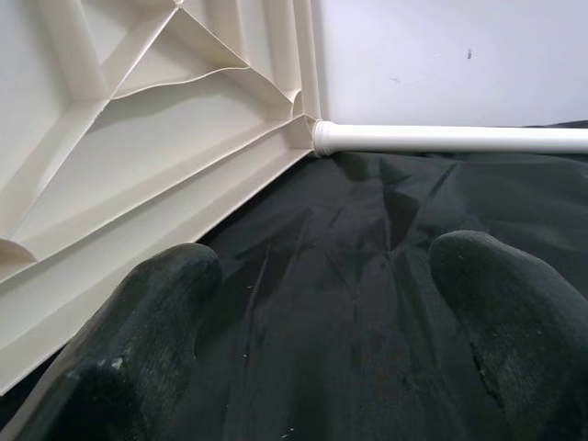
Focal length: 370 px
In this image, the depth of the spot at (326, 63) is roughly 20.2 in.
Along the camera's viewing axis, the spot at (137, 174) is 10.5 in out.
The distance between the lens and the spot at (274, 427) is 6.1 in.
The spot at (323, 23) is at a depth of 19.4 in.
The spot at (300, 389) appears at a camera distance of 6.8 in.
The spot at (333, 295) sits 9.3 in from the camera.
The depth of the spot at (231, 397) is 6.8 in.
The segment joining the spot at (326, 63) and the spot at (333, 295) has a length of 15.0 in.
